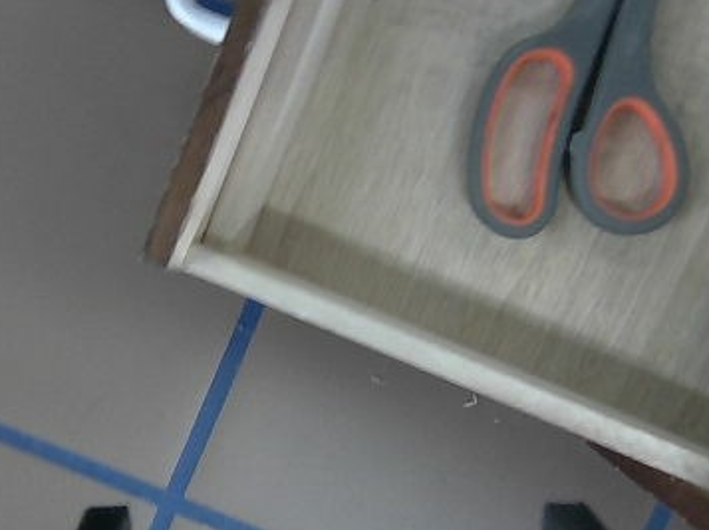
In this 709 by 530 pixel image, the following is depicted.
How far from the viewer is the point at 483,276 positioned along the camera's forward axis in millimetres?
338

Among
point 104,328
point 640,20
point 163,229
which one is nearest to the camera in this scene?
point 163,229

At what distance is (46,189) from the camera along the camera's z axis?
431 millimetres

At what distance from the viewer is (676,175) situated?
32.7 centimetres

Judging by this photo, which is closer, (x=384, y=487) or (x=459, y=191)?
(x=459, y=191)

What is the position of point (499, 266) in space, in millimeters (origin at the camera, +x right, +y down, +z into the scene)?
(51, 1, 337)

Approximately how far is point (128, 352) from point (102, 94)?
12.3 cm

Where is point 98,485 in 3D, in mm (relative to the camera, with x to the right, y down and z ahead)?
(-126, 109, 445)

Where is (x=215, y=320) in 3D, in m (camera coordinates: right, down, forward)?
(-0.067, 0.027, 0.442)

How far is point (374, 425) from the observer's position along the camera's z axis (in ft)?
1.48

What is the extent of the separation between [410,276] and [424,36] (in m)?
0.09

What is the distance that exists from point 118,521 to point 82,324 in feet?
1.03

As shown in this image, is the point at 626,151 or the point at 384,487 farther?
the point at 384,487

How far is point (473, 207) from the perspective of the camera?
0.33 m

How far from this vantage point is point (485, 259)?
33.7 centimetres

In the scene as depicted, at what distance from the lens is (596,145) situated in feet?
1.07

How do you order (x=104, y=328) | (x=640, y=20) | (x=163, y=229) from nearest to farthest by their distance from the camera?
(x=163, y=229) < (x=640, y=20) < (x=104, y=328)

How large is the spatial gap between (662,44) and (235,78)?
14.6 cm

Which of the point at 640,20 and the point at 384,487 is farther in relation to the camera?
the point at 384,487

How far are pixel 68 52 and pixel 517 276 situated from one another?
234 mm

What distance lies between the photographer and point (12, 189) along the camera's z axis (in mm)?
430

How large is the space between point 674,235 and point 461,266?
7.3cm

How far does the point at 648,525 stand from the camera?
46.7cm
